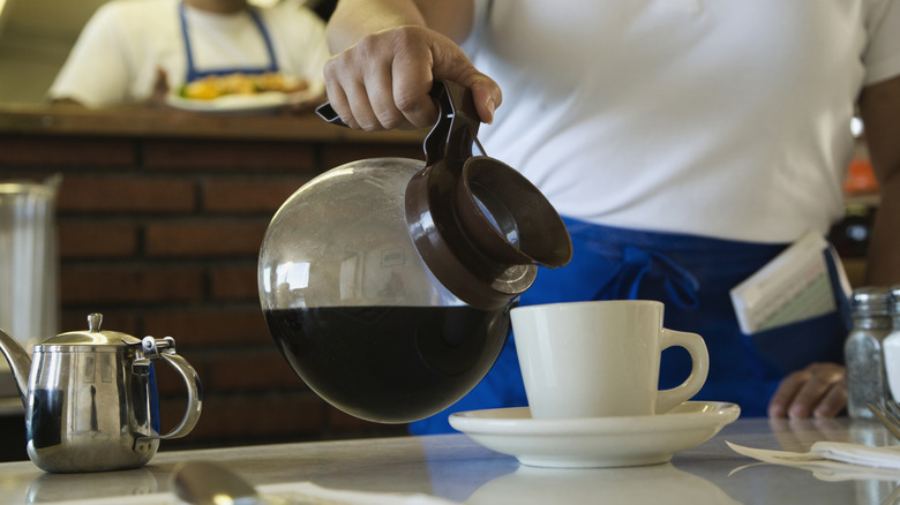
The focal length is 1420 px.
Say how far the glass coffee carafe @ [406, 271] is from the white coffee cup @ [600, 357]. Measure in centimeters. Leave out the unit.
11.6
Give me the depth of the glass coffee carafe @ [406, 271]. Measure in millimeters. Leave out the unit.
781
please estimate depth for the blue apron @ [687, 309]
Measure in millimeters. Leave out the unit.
1136
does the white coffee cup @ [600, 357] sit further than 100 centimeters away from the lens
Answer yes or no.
No
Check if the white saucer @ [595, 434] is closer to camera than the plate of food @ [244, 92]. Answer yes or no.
Yes
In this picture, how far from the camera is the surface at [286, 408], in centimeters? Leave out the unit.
195.5
